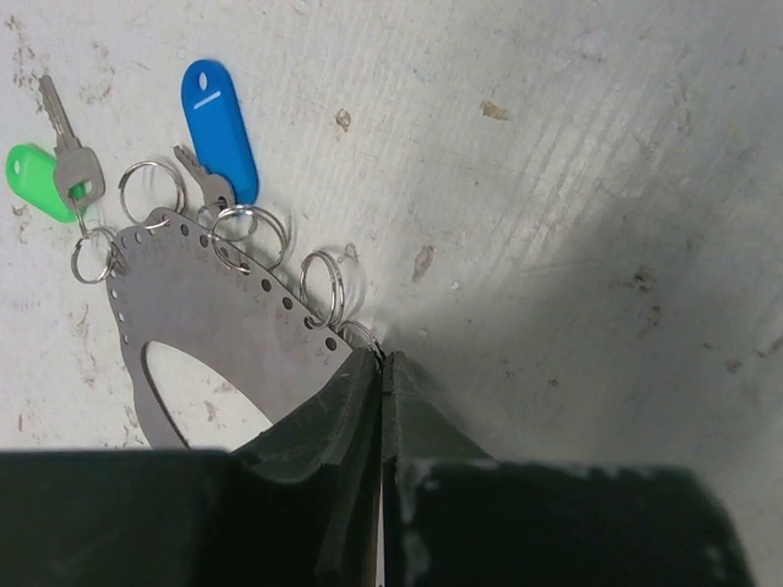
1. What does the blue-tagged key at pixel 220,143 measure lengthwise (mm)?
Around 45 millimetres
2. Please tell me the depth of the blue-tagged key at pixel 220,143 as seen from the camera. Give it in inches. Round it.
Around 7 inches
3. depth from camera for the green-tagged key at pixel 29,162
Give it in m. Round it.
Around 0.22 metres
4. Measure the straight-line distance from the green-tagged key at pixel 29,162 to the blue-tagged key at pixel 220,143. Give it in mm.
Around 114 millimetres
